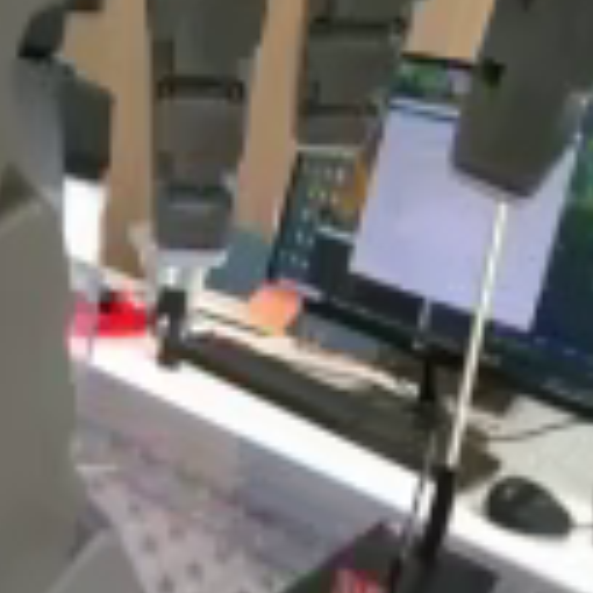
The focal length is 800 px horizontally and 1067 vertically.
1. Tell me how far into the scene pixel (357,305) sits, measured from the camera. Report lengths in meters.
roughly 1.251 m
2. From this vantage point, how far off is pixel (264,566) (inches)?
roughly 14.7 in
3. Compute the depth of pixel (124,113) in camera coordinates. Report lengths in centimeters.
roughly 335.2 cm
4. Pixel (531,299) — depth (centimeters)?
roughly 114.5 cm
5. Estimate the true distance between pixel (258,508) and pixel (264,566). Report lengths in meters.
roughly 0.076 m
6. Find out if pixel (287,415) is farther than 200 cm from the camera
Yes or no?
no
